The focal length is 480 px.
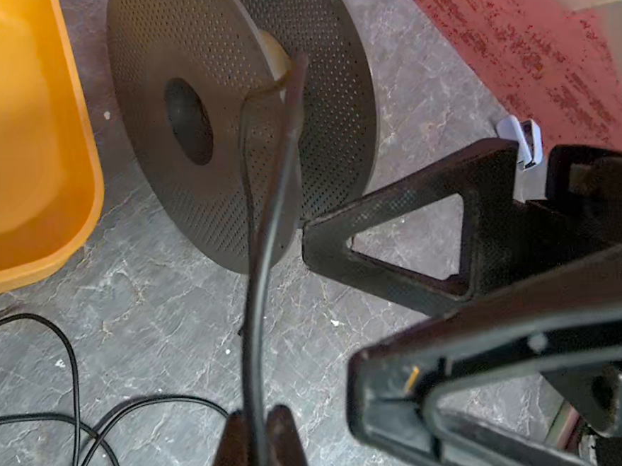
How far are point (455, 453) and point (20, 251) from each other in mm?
310

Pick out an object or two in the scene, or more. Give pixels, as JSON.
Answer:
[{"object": "dark perforated spool", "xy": [193, 59]}]

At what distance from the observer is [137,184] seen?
0.37 m

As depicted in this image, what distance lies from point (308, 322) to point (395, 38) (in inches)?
14.23

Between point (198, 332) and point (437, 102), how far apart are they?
0.38 m

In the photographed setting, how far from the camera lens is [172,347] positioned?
342 millimetres

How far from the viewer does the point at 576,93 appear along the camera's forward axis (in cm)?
63.4

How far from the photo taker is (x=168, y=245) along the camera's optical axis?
36.4cm

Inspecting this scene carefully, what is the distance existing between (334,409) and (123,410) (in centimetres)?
15.5

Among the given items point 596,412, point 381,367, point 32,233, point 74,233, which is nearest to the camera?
point 381,367

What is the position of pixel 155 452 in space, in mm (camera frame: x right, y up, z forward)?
(-101, -129, 316)

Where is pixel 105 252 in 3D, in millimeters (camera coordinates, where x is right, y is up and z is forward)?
(-151, -13, 340)

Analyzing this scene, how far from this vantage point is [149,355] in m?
0.33

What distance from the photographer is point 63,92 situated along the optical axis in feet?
1.05

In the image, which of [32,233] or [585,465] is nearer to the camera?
[585,465]

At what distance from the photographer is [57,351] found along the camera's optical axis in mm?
306

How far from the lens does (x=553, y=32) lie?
61.2 centimetres

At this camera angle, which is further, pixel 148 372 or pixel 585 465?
pixel 148 372
